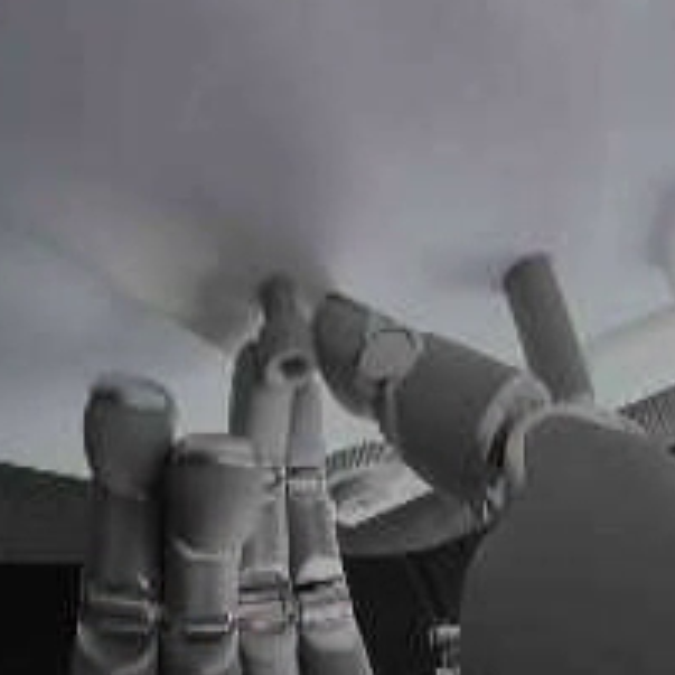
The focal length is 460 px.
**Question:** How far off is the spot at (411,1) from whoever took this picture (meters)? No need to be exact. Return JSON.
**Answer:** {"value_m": 0.08}

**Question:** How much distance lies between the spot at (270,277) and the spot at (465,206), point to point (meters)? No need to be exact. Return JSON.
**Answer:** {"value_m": 0.05}

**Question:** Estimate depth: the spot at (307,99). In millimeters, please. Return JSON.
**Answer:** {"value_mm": 88}

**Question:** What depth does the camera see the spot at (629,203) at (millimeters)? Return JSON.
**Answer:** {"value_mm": 132}

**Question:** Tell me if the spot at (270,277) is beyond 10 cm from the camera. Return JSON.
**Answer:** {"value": true}

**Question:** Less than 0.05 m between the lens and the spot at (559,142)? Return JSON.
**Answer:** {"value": false}

